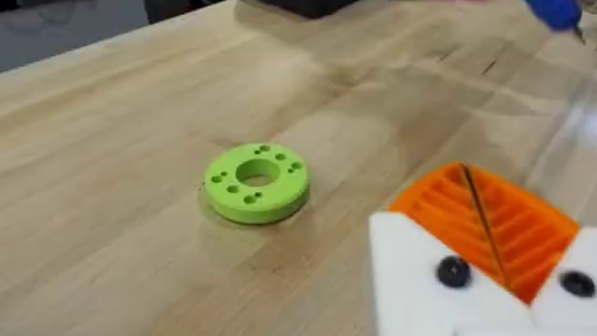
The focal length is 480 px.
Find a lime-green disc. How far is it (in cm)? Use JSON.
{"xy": [256, 182], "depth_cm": 42.5}
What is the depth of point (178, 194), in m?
0.410
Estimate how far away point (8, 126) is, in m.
0.466
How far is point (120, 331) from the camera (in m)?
0.307
